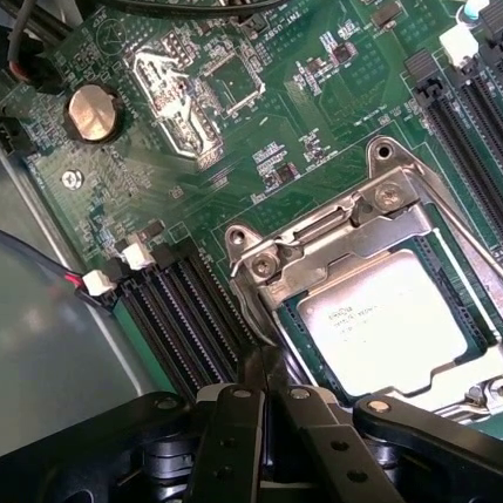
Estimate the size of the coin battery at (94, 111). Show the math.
Real span ≈ 2.1 cm
Edges: (81, 87), (109, 138)
Span in the image = sqrt((109 - 81)^2 + (138 - 87)^2) = 58 px
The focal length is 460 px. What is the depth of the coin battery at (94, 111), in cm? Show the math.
Depth = focal length * real span / span in the image = 460 * 2.1 / 58 = 16.7 cm
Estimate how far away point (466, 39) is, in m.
0.116
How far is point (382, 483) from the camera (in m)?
0.072
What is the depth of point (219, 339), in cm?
17.1
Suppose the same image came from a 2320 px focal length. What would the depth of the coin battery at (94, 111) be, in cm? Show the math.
Depth = focal length * real span / span in the image = 2320 * 2.1 / 58 = 84.0 cm
